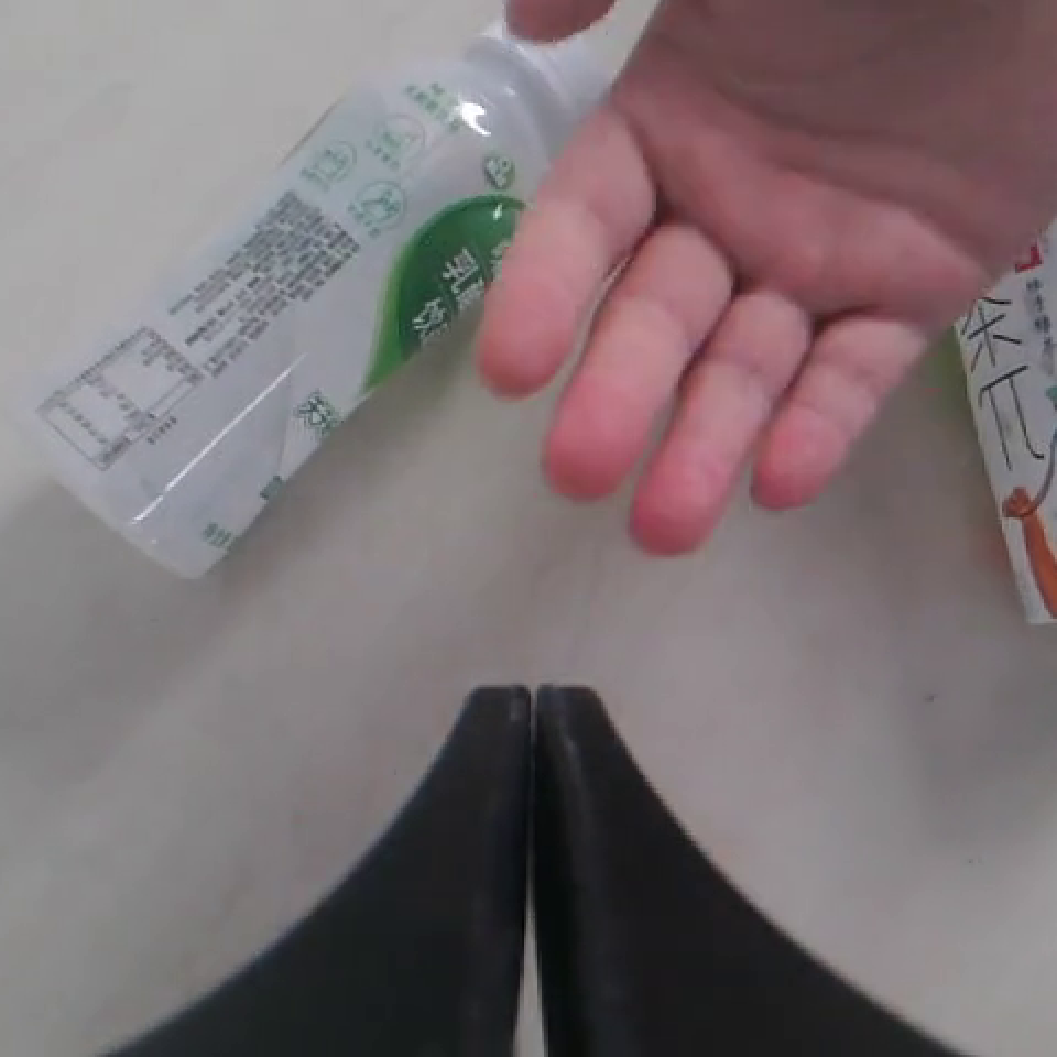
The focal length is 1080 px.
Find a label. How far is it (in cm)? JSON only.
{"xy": [364, 254], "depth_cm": 26.7}
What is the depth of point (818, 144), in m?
0.195
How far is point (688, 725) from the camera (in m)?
0.312
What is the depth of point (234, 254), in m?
0.265
